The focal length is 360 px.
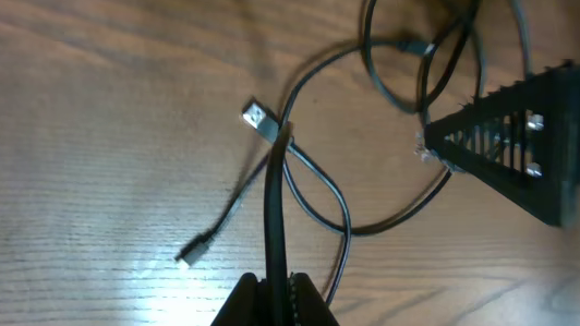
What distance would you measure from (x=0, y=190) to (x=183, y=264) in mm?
123

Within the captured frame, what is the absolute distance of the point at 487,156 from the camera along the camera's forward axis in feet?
0.61

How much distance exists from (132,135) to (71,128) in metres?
0.04

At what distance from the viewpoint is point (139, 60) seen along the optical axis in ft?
0.72

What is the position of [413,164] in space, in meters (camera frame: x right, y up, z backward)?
(0.106, -0.001, -0.308)

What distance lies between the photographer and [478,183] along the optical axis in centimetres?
33.8

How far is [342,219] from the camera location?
0.29 metres

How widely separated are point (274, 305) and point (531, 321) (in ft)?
1.47

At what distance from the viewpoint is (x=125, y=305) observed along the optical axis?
0.801 ft

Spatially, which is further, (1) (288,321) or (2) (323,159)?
(2) (323,159)

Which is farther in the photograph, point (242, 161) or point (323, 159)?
point (323, 159)

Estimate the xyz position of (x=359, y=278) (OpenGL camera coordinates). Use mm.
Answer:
(60, -101, -310)

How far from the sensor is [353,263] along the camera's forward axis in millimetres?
305

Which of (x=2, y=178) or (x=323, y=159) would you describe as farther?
(x=323, y=159)

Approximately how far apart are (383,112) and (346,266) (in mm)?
132

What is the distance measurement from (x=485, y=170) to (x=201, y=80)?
17.8 cm

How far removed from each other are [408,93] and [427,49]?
0.123ft

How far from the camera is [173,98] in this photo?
232 millimetres

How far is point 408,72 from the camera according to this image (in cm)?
29.0

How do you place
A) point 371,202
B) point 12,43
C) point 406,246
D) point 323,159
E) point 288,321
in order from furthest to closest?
point 406,246, point 371,202, point 323,159, point 12,43, point 288,321

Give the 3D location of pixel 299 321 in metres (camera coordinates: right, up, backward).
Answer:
(0.002, -0.031, -0.068)

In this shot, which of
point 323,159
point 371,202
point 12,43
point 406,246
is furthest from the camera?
point 406,246

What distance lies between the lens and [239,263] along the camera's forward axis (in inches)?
10.56
